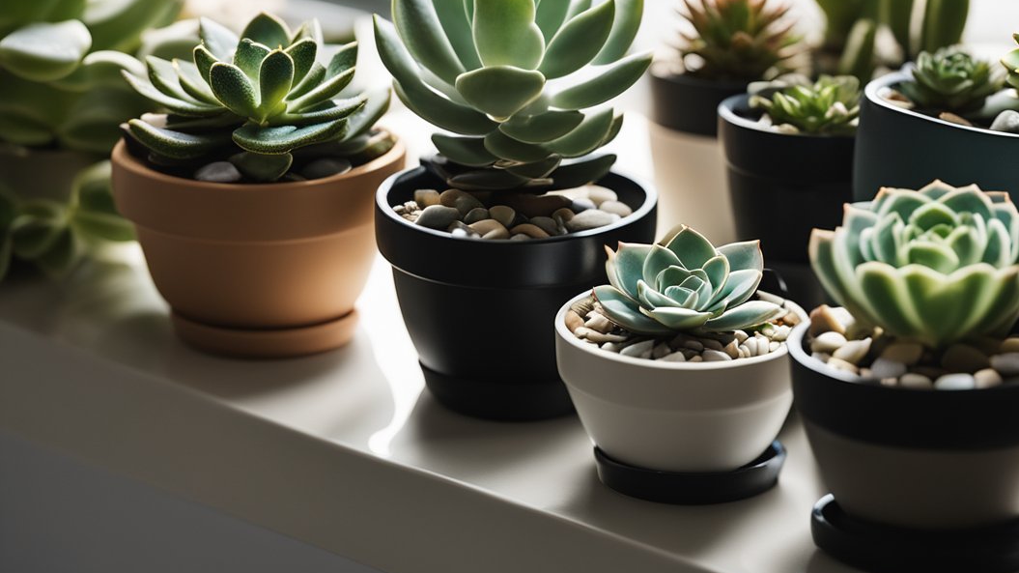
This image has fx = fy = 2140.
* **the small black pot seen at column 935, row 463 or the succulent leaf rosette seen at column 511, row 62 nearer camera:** The small black pot
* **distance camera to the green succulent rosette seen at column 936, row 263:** 716 mm
